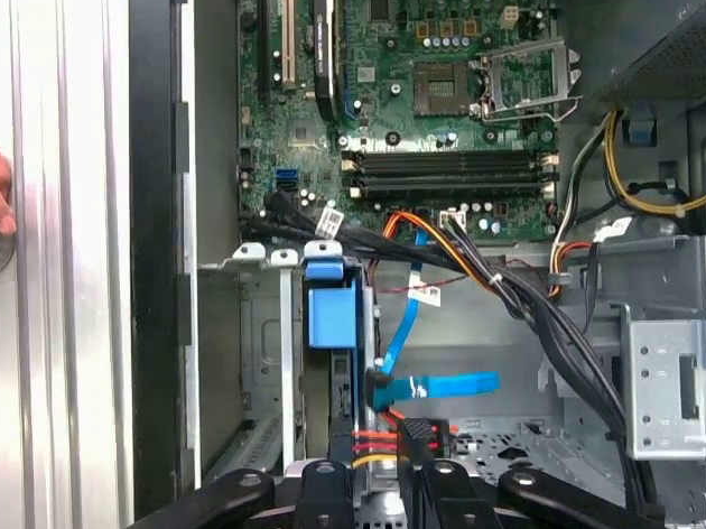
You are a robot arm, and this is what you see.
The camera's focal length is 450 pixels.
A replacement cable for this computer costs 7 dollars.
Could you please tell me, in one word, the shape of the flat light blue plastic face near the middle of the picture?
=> Rectangular
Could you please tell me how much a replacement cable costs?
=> A replacement cable costs 7 dollars.
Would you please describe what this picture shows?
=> The picture shows the inside of an open desktop computer case, with a motherboard, bundles of cables and metal brackets, and black gripper parts at the bottom edge.
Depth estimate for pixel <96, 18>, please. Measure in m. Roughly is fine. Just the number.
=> 0.37
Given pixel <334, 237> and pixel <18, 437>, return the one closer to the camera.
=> pixel <334, 237>
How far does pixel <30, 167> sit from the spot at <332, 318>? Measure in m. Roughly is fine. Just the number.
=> 0.33
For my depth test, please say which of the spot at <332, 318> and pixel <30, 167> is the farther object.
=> pixel <30, 167>
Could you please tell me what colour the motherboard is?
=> The motherboard is green.
